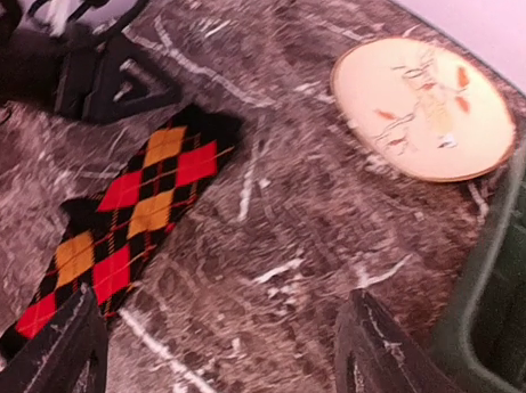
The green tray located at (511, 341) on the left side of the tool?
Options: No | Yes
No

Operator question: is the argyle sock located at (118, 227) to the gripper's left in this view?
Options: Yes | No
Yes

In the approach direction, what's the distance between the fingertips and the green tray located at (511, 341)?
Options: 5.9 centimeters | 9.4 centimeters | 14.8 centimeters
5.9 centimeters

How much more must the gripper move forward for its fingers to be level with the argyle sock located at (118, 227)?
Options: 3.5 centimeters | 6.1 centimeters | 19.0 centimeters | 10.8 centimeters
19.0 centimeters

